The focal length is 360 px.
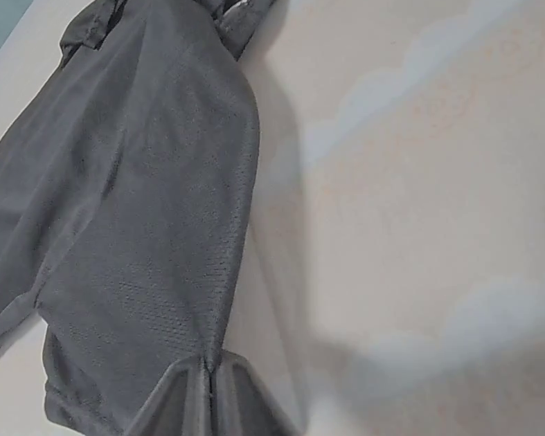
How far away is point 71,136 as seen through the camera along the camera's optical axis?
19.0 centimetres

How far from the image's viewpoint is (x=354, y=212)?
10.8cm

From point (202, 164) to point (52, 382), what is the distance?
0.132 metres

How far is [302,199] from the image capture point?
0.393ft

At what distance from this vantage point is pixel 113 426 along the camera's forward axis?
0.129 metres

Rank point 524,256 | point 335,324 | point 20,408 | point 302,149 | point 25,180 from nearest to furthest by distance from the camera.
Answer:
point 524,256 → point 335,324 → point 302,149 → point 20,408 → point 25,180

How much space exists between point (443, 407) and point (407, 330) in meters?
0.021

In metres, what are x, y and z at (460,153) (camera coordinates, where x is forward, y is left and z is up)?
(0.095, -0.053, 0.016)

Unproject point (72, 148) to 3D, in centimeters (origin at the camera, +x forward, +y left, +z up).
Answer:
(18.8, 11.8, 4.0)

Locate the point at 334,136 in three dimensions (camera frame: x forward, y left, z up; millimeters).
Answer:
(119, -21, 27)

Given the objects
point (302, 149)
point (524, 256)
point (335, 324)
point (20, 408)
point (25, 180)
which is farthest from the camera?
point (25, 180)

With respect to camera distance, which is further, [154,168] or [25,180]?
[25,180]

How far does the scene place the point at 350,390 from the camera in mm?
94

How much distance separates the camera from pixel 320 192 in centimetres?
11.7

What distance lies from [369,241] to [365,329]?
0.080ft

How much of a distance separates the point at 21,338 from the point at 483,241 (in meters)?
0.262

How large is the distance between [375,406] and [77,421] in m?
0.133

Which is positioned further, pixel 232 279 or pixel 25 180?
pixel 25 180

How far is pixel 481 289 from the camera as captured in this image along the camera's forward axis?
3.31 inches

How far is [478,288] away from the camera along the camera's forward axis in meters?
0.085

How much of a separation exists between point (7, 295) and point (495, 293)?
266 millimetres

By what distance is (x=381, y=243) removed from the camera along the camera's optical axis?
0.102 metres

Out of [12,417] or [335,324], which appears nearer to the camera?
[335,324]
